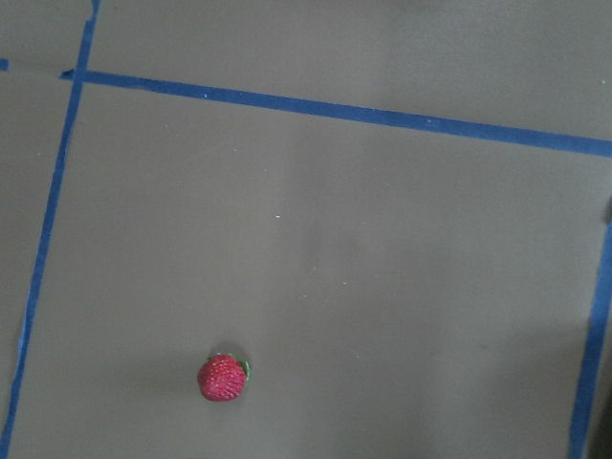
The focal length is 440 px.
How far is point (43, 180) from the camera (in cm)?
35.8
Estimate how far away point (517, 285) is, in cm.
28.2
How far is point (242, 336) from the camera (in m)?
0.317
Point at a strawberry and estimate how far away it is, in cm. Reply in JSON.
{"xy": [224, 375], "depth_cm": 29.4}
